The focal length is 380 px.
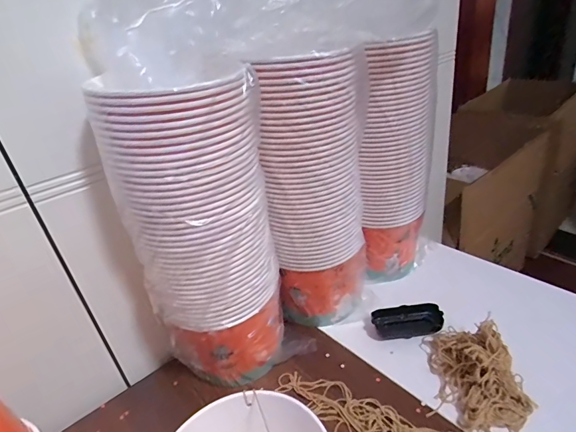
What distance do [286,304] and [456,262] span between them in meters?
0.402

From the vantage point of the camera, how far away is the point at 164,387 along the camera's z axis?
0.596 m

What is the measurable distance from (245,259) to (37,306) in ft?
0.941

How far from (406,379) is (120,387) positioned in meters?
0.439

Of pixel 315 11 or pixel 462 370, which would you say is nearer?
pixel 315 11

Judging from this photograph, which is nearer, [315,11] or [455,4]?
[315,11]

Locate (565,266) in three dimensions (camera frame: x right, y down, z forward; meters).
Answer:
(1.456, 0.267, 1.912)

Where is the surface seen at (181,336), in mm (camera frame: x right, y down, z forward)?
(-142, 161, 520)

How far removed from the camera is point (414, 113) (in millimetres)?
575

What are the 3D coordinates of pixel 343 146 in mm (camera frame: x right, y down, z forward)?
(74, -92, 499)

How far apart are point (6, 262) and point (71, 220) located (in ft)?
0.278

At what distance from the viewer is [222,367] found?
1.775ft

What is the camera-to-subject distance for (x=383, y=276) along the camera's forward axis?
0.717 meters

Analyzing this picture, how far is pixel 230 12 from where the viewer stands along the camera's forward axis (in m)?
0.379

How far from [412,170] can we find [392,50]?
0.189 meters

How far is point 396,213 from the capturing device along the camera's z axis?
0.650 meters

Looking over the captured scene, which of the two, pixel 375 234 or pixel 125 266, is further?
pixel 375 234

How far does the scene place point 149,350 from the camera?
61.7 cm

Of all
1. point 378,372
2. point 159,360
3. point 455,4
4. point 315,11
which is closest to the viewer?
point 315,11

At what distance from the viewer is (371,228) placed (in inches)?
25.96

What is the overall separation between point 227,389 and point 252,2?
1.655 feet

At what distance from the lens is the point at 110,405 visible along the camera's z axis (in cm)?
59.4

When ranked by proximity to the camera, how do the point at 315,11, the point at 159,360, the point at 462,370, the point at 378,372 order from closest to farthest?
the point at 315,11 < the point at 462,370 < the point at 378,372 < the point at 159,360
